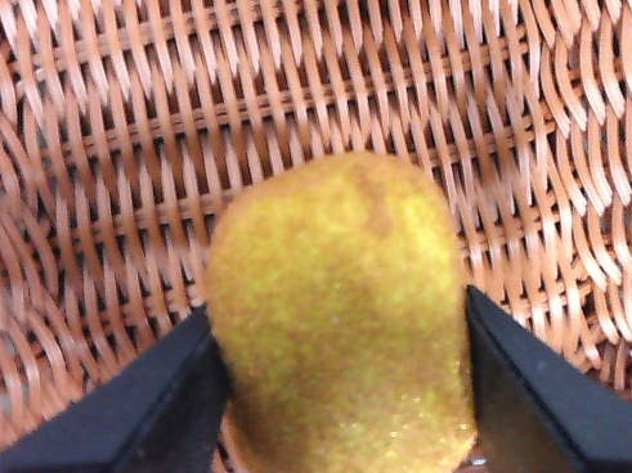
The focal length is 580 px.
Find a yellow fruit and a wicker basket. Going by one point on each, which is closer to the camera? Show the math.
Yellow fruit: pixel (335, 276), depth ≈ 9.7 cm
Wicker basket: pixel (155, 36), depth ≈ 14.2 cm
Compare the depths: 9.7 < 14.2
Closer: yellow fruit
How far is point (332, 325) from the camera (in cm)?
9.7
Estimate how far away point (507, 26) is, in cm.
15.0
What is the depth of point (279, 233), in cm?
9.9
